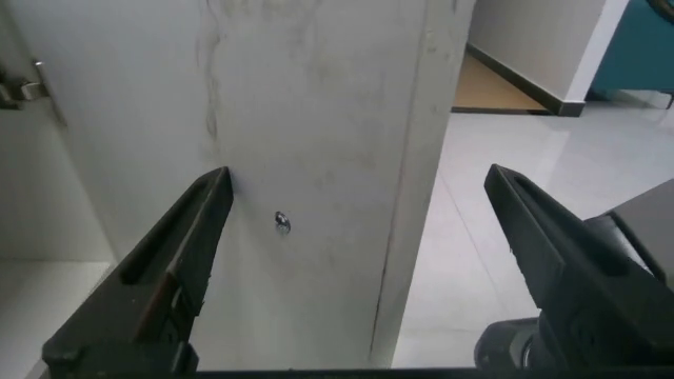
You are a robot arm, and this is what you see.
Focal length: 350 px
In this image, the spot at pixel 538,101 is behind the spot at pixel 559,260 by roughly one hundred seventy-four centimetres.
The camera is separated from the spot at pixel 518,61 by one hundred ninety-nine centimetres.
From where the picture was taken, the spot at pixel 586,140 is about one hundred fifty centimetres away.
The estimated depth of the spot at pixel 126,315 from the camera is seven centimetres.
Looking through the camera, the spot at pixel 474,256 is about one hundred centimetres away.
From the look of it, the spot at pixel 532,127 is one hundred fifty-nine centimetres from the camera.
